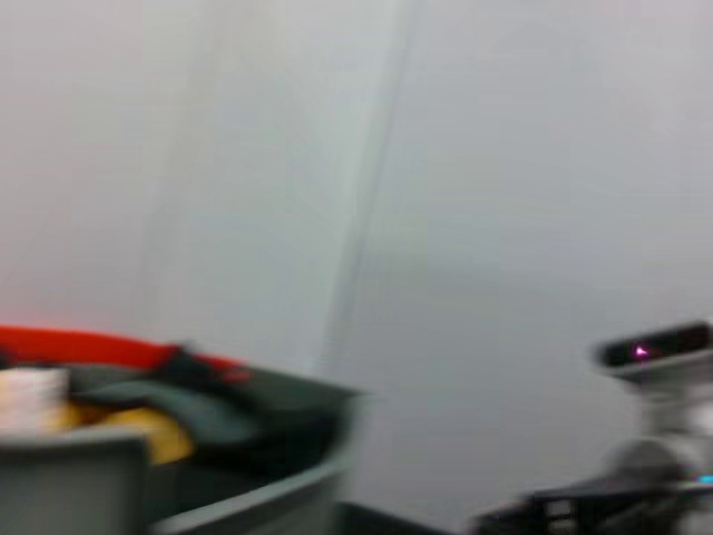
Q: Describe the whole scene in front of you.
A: At the lower left there is a grey bin with dark, yellow and white items in it, and a curved red edge behind them. At the lower right, part of a robot arm with a dark camera-like bar on top comes into view. A pale whitish-grey backdrop with faint folds fills most of the image, and everything is somewhat blurred.
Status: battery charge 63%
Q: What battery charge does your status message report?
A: 63%
Q: Which is further into the scene, pixel (541, 114) or the box at (269, 490)?
A: pixel (541, 114)
Q: how much further back is pixel (479, 261) compared to pixel (142, 247)
[centimetres] Digits only.
A: 28.9
Q: does the camera sit more than 200 cm from pixel (286, 64)
A: No.
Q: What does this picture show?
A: It is a blurry view of a grey bin holding dark, yellow and white items, with part of a robot arm on the right and a pale, plain backdrop behind.
